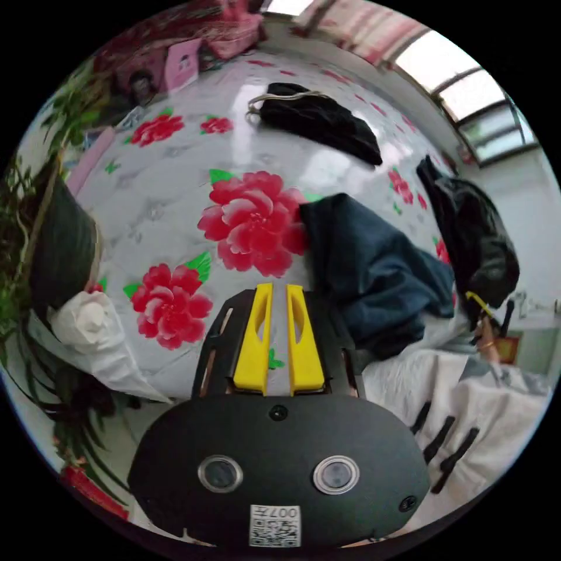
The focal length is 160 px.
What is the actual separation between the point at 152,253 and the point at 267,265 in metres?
0.17

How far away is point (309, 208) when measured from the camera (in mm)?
237

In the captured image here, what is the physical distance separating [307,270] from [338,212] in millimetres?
99

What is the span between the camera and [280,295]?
0.23 metres

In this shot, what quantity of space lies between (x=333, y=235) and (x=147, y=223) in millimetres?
274

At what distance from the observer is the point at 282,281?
0.24 m

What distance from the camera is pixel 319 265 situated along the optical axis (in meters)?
0.24

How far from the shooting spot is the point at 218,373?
0.203ft

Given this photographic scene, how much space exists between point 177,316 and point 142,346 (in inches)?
2.74

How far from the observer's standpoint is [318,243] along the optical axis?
0.773ft

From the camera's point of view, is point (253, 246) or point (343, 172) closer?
point (253, 246)

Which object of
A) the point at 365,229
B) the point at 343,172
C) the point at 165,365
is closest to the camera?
the point at 165,365

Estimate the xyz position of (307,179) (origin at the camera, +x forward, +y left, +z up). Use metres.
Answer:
(0.264, -0.047, 0.194)

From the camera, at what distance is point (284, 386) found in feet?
0.73

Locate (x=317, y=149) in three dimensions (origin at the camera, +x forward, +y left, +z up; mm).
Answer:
(281, -76, 294)

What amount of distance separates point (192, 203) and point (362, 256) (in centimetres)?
25.3

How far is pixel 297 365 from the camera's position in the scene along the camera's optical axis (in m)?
0.07

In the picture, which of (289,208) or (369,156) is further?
(369,156)

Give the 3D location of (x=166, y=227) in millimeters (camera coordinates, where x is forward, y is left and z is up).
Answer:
(191, 164, 83)

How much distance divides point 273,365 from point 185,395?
0.14 metres

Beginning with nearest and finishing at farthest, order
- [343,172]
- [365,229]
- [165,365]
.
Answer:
[165,365] → [365,229] → [343,172]

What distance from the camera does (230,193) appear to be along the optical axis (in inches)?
8.70
